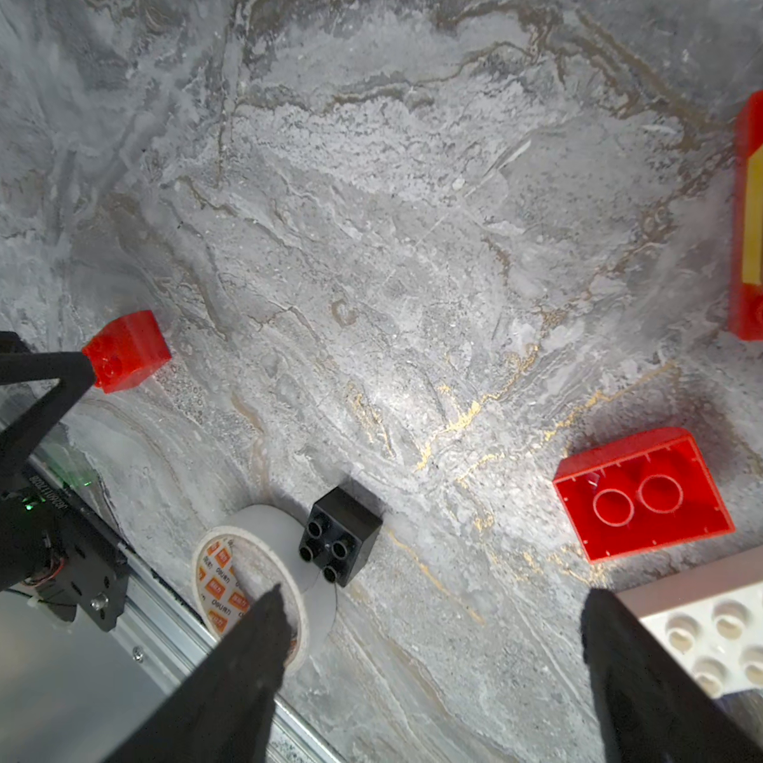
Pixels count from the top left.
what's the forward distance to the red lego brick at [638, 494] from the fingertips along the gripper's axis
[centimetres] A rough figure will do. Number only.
5
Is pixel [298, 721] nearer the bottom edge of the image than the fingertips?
yes
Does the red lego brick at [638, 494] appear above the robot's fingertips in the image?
yes
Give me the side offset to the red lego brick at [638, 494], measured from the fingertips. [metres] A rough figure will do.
right: 0.07
